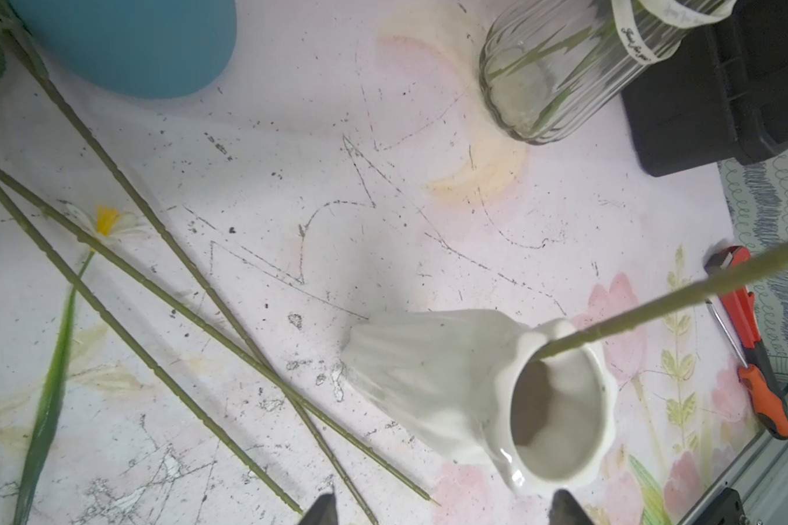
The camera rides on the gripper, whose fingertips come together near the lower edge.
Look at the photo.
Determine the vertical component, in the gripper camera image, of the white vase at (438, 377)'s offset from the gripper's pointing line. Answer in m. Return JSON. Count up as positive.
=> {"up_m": 0.001}
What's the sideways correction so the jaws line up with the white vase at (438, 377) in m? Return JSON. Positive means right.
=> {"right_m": -0.002}
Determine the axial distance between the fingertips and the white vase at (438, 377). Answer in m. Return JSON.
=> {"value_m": 0.048}
